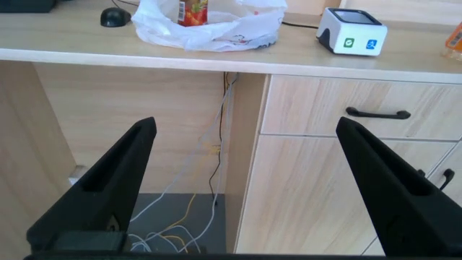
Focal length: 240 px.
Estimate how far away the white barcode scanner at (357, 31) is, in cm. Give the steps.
True size ≈ 13.0 cm
Edges: (318, 29), (386, 34)
Size in pixels = sqrt((386 - 318)^2 + (34 - 29)^2) = 68 px
Distance from the camera = focal length * true size / size in pixels = 240 * 13.0 / 68 = 45.9 cm
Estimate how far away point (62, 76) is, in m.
0.872
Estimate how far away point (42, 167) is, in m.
0.932
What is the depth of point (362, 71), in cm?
42.1
